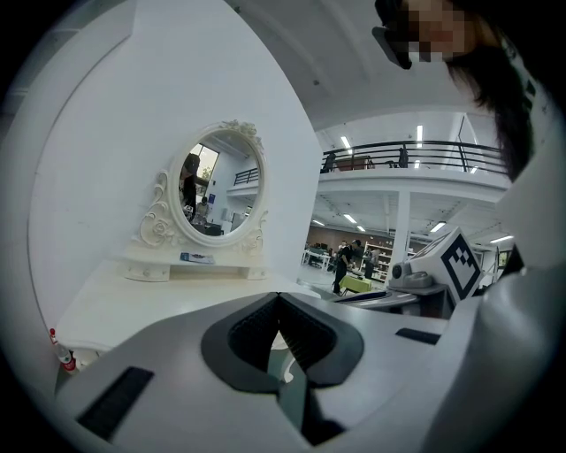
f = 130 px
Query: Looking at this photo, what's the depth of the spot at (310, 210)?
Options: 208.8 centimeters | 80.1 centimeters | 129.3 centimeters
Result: 129.3 centimeters
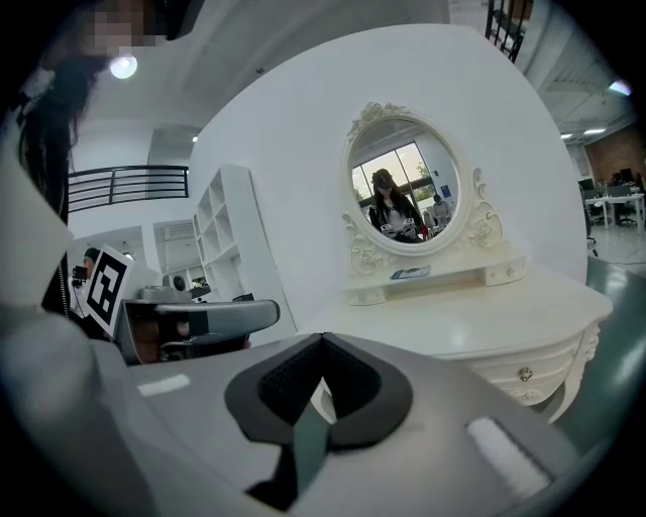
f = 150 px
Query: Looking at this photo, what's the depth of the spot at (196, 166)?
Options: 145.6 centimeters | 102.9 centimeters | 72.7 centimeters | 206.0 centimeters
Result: 206.0 centimeters
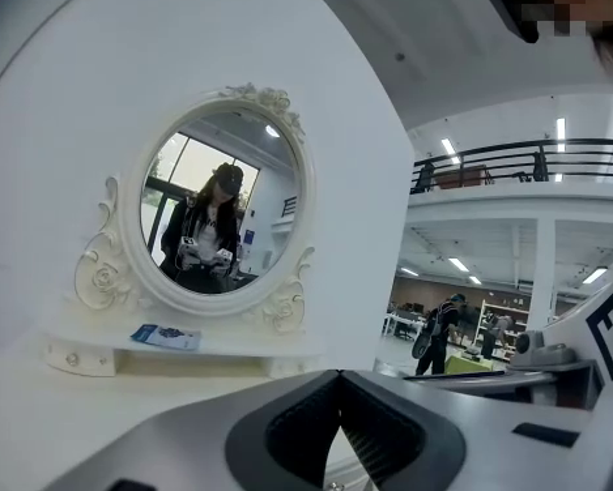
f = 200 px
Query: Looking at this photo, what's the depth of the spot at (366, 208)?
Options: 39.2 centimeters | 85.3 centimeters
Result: 85.3 centimeters
